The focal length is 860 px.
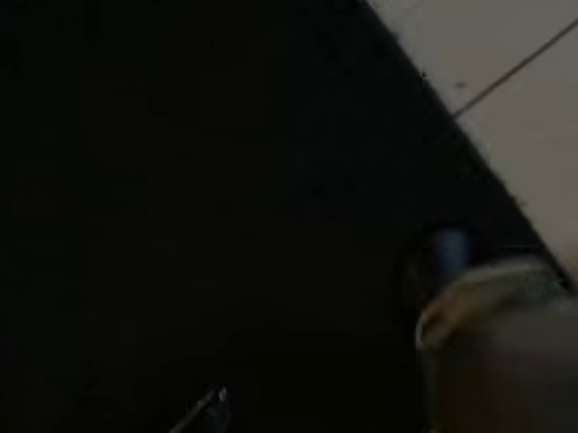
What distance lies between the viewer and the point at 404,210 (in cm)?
60.8

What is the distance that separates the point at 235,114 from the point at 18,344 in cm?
23.2

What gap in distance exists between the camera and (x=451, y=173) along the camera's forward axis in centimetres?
60.3

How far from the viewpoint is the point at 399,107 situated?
60.5 cm

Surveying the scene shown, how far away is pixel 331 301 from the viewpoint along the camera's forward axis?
61.8cm

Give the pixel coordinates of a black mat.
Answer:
(41,231)

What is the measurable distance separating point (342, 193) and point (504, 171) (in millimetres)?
115

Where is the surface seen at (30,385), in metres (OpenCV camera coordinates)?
(-0.188, 0.125, 0.655)

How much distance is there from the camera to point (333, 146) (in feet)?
2.008

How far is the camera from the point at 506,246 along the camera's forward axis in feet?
1.967

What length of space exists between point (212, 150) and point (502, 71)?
0.686ft

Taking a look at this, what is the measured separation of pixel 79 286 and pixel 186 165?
0.118 meters

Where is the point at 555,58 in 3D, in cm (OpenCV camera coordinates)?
(18.5, -11.0, 58.9)

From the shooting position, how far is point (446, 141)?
0.602 m

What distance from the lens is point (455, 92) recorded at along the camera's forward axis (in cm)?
60.0
